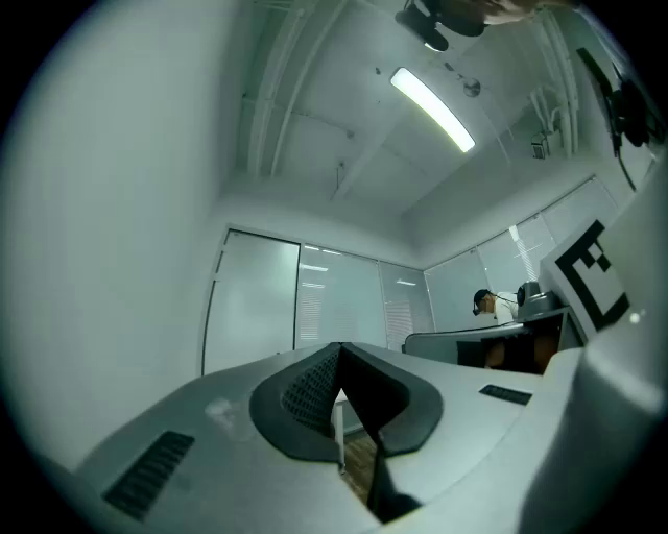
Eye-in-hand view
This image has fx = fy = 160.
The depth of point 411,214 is 3.62m.
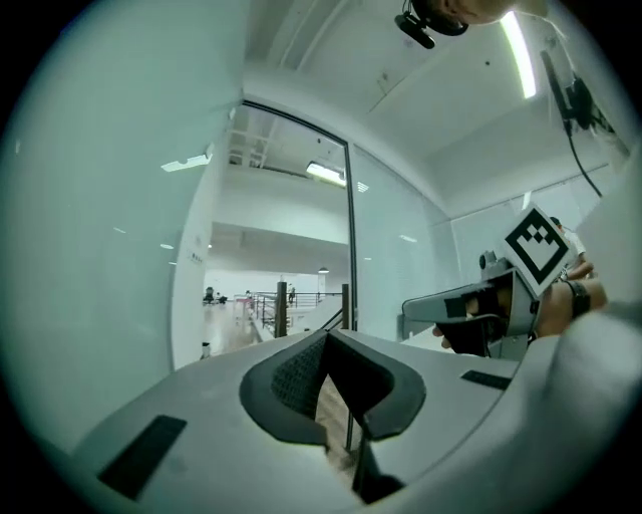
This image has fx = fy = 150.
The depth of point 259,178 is 2.76m.
